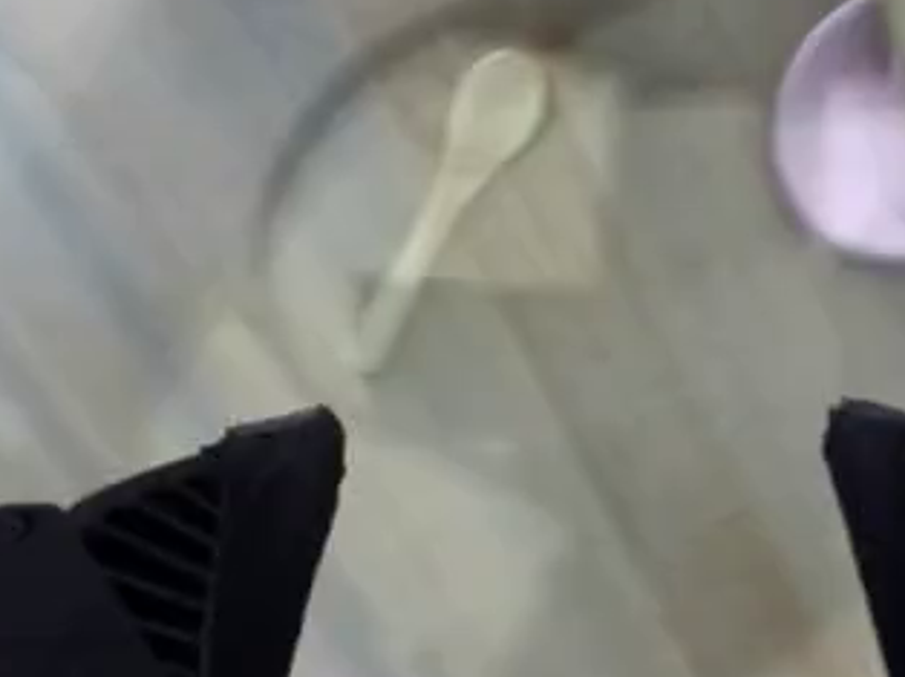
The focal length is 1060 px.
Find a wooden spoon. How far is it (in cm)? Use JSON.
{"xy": [502, 90], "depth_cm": 30.6}
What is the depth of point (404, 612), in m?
0.373
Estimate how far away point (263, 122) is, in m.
0.312
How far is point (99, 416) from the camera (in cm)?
34.8
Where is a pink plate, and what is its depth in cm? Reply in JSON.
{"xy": [843, 131], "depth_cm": 30.4}
